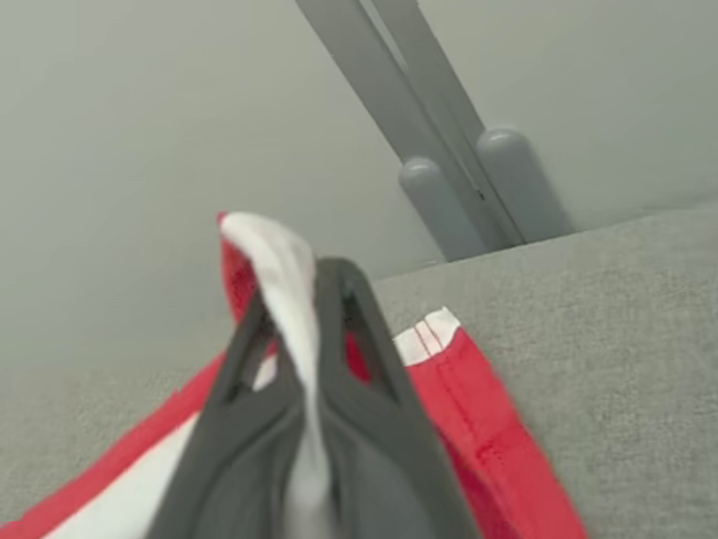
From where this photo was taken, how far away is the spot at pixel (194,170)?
Maybe 28.2 in.
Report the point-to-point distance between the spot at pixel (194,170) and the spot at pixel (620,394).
Best guess: 20.8 in.
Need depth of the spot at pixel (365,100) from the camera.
Roughly 25.0 in.
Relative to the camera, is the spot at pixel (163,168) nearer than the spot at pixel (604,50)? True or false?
False
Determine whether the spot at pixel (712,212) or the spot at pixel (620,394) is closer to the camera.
Pretty sure it's the spot at pixel (620,394).
